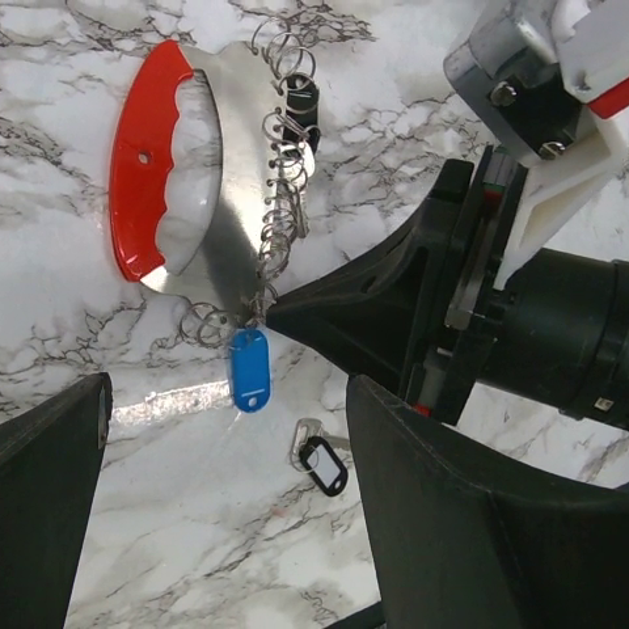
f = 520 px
The axial distance from the jaws to the dark oval-headed key near (324, 464) is 2.2 inches.
To bring the tool in line with the dark oval-headed key near (324, 464), nudge it right.
